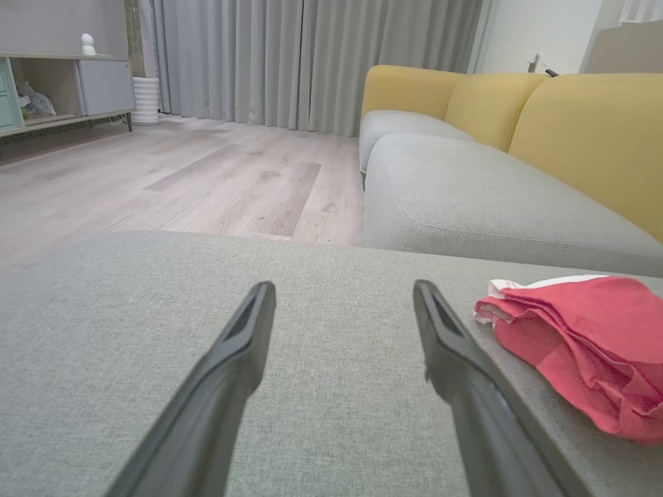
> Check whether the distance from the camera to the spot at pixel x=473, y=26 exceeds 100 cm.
Yes
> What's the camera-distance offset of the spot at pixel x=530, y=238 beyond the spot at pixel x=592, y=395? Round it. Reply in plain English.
The spot at pixel x=530, y=238 sits 42 cm further back.
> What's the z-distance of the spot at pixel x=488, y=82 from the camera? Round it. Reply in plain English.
It's roughly 186 cm from the lens.
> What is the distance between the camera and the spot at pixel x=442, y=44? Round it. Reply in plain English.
It's 318 cm away.
